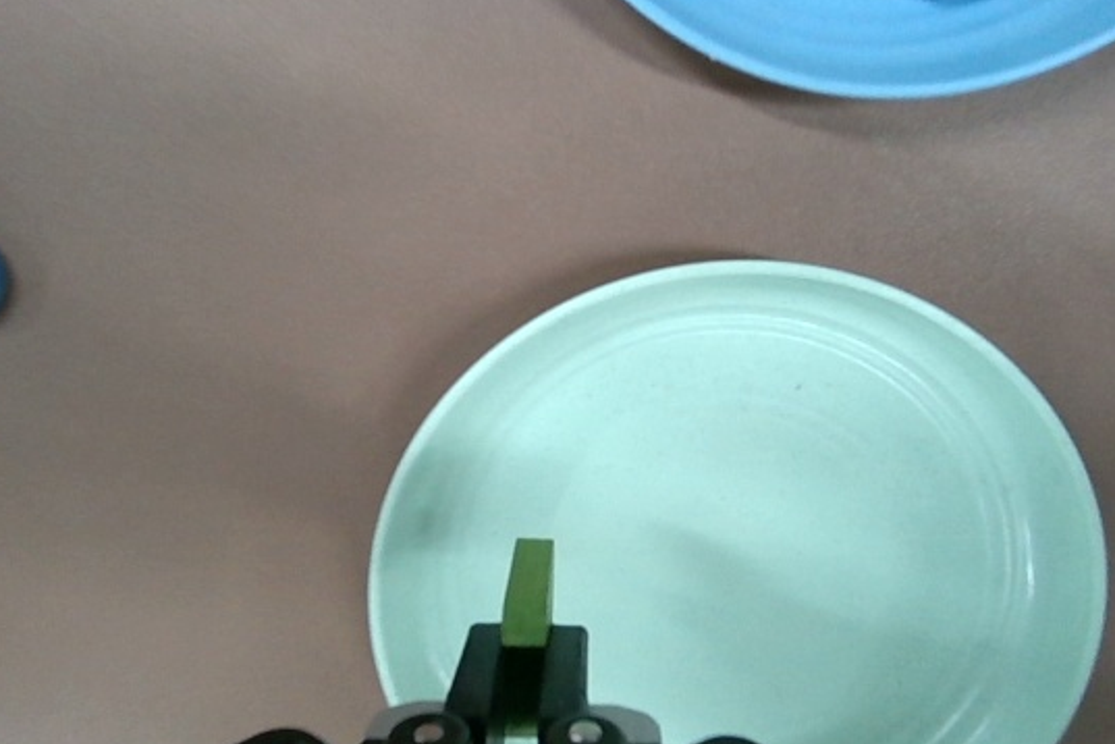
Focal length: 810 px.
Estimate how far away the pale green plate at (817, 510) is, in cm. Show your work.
Physical size ~ 18.8 cm
Edge pixels: (418, 432), (1101, 619)
Size in the image = sqrt((1101 - 418)**2 + (619 - 432)**2) = 708 px
Distance = focal length * physical size / size in the image = 810 * 18.8 / 708 = 21.5 cm
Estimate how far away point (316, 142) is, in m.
0.216
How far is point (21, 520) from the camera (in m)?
0.249
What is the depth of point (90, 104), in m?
0.215
